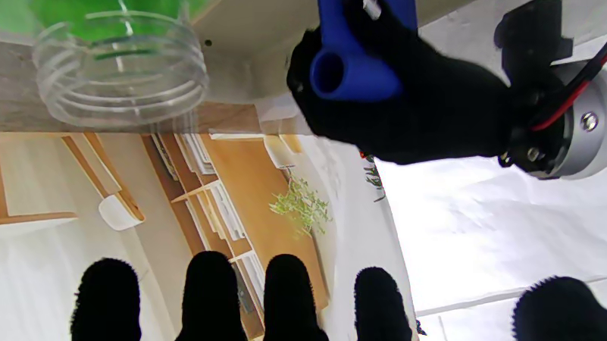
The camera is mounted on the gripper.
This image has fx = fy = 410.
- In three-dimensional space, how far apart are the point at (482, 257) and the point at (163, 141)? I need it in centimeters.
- 144.4 cm.
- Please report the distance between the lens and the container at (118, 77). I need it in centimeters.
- 11.5 cm.
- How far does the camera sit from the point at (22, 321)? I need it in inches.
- 15.8 in.
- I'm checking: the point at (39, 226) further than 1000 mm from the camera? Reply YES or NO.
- NO.
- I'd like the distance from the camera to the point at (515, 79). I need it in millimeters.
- 286 mm.
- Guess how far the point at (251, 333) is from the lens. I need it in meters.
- 0.568 m.
